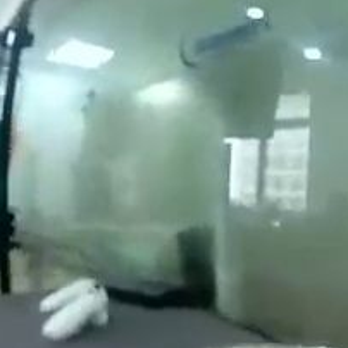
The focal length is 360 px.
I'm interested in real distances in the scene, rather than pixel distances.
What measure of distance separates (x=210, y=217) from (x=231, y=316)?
7.86 inches

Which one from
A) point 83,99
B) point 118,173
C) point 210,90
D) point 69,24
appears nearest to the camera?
point 210,90

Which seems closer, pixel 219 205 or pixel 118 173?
pixel 219 205

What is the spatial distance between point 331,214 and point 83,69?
3.349ft

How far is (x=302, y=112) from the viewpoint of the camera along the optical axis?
0.56 meters

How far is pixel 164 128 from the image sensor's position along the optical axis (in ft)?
2.76

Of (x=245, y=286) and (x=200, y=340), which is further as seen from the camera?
(x=245, y=286)

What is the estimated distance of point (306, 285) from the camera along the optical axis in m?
0.53

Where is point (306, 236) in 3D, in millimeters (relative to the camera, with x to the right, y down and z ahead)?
(208, 94, 540)

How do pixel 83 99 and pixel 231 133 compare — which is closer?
pixel 231 133

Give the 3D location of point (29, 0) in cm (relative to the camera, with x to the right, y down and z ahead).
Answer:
(-95.7, -121.2, 210.5)

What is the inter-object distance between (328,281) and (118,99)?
756mm

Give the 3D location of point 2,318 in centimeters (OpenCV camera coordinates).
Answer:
(-30.9, 23.3, 55.0)

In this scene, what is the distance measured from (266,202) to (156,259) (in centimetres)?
34.9

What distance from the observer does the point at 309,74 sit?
547 mm

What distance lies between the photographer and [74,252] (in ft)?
3.91

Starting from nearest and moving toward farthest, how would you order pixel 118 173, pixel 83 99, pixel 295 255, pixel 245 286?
pixel 295 255 → pixel 245 286 → pixel 118 173 → pixel 83 99

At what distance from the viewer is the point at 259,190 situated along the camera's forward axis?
62.0cm

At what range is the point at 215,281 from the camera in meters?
0.69

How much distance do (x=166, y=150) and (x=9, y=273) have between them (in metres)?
0.52

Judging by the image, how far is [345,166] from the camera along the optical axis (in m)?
0.49

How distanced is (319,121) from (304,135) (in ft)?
0.12

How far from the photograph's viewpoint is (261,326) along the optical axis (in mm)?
600
